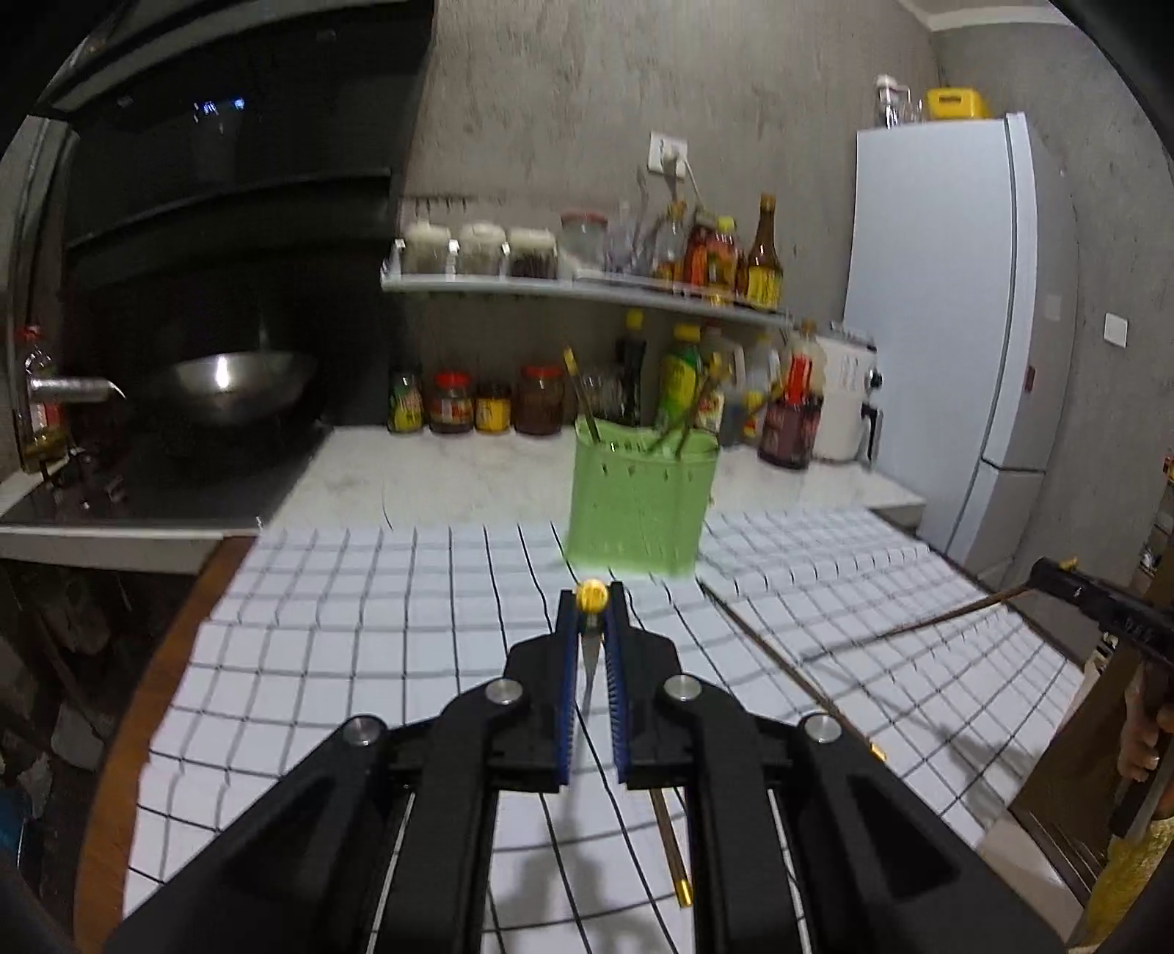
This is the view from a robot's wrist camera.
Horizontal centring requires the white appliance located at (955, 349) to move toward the left.
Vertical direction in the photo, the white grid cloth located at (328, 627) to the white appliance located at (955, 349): up.
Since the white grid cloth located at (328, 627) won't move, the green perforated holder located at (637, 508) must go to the left in the image to meet it.
